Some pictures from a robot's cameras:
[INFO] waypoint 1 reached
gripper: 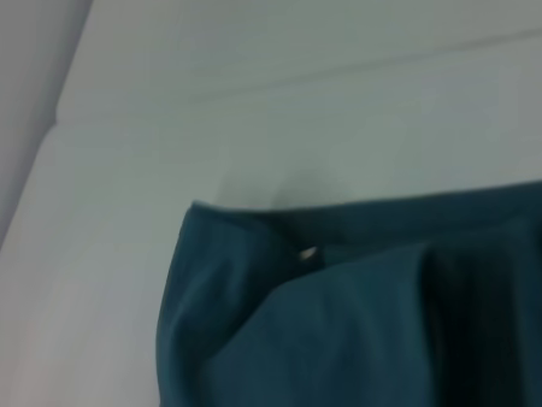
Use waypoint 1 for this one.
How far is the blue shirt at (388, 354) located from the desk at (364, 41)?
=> 25.3 cm
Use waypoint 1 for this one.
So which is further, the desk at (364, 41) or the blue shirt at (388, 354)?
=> the desk
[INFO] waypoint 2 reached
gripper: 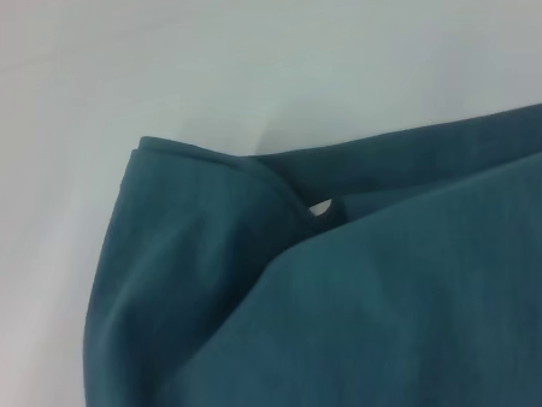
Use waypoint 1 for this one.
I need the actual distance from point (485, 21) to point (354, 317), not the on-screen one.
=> 20.5 cm
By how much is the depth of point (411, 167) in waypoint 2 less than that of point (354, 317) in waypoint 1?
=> 5.7 cm
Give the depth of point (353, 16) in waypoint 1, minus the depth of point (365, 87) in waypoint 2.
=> 19.9 cm
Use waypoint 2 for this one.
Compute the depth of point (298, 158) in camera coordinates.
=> 33.2 cm
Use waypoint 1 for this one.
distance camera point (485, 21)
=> 43.5 cm
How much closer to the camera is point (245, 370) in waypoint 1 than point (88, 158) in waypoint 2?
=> 7.6 cm
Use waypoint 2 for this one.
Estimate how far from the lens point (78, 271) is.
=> 41.4 cm
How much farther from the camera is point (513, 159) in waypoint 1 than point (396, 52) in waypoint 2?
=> 6.1 cm
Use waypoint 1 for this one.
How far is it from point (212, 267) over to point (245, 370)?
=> 8.9 cm
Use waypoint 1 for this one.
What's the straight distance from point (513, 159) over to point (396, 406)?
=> 14.8 cm
